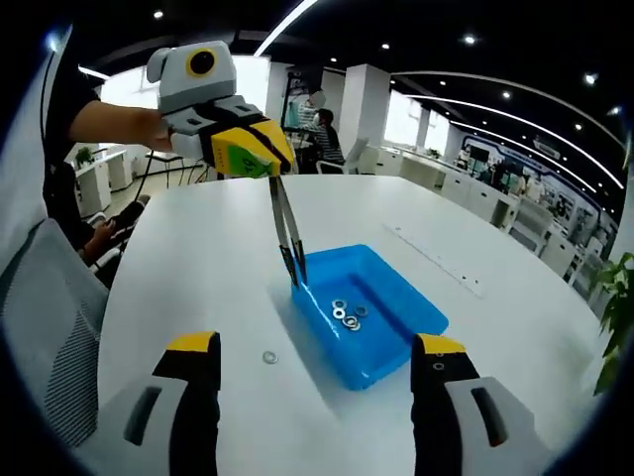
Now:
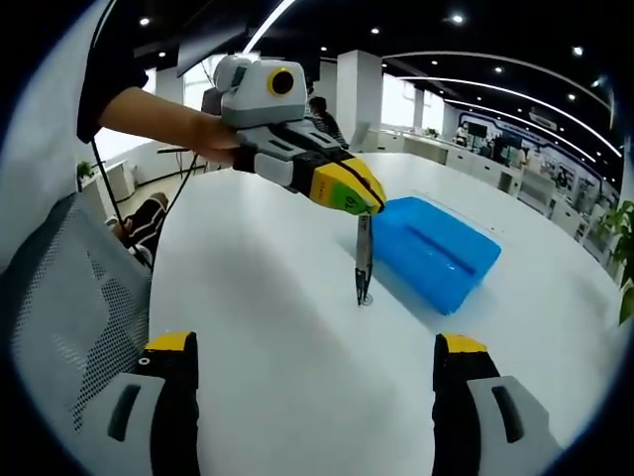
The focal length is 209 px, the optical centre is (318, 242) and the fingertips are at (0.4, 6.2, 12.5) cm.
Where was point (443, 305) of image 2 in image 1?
[350, 382]
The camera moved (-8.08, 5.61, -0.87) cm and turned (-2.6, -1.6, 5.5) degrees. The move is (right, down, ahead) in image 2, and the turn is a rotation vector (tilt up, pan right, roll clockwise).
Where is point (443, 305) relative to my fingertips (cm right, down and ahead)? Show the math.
Match in image 1: (350, 382)
Lens distortion: too large to triangulate
Depth by eye ≈ 17.8 cm
Right of the camera ≈ 12.7 cm
Down from the camera ≈ 6.4 cm
From the fingertips = (right, down, depth) − fingertips = (12.7, 6.4, 17.8) − (0.4, 6.2, 12.5) = (12.3, 0.2, 5.3) cm
Is that point where the fingertips would close? no
